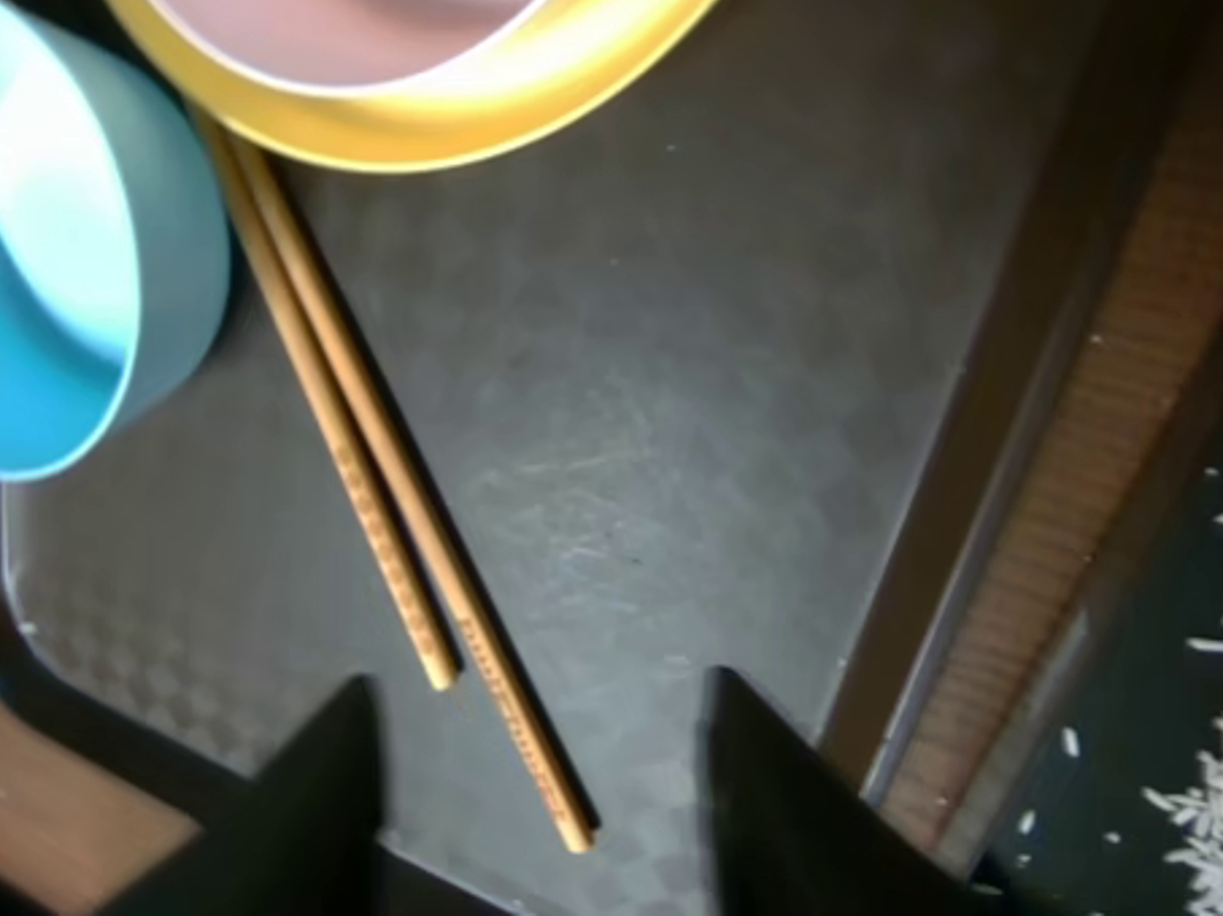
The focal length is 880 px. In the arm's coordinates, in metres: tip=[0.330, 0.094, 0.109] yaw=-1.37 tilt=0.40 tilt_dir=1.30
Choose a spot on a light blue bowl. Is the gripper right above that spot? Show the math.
Light blue bowl: pixel (9, 204)
Spot straight below the gripper: (713, 458)
Error right in the image ≈ -0.215 m
Error up in the image ≈ 0.057 m
Image right, in the arm's axes = (cos(yaw), sin(yaw)) = (cos(-1.37), sin(-1.37)) = (0.199, -0.980)
Image up, in the arm's axes = (-sin(yaw), cos(yaw)) = (0.980, 0.199)
Move = error right * image right + error up * image up = -0.215 * (0.199, -0.980) + 0.057 * (0.980, 0.199) = (0.013, 0.222) m
New position = tip + move = (0.330, 0.094) + (0.013, 0.222) = (0.343, 0.316) m
Distance to move = sqrt(0.013^2 + 0.222^2) = 0.222 m
Lined up (within 0.02 m)? 0.222 >= 0.02, so no
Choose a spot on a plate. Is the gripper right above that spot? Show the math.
Plate: pixel (495, 101)
Spot straight below the gripper: (713, 458)
Error right in the image ≈ -0.047 m
Error up in the image ≈ 0.079 m
Image right, in the arm's axes = (cos(yaw), sin(yaw)) = (cos(-1.37), sin(-1.37)) = (0.199, -0.980)
Image up, in the arm's axes = (-sin(yaw), cos(yaw)) = (0.980, 0.199)
Move = error right * image right + error up * image up = -0.047 * (0.199, -0.980) + 0.079 * (0.980, 0.199) = (0.068, 0.062) m
New position = tip + move = (0.330, 0.094) + (0.068, 0.062) = (0.398, 0.156) m
Distance to move = sqrt(0.068^2 + 0.062^2) = 0.092 m
Lined up (within 0.02 m)? 0.092 >= 0.02, so no
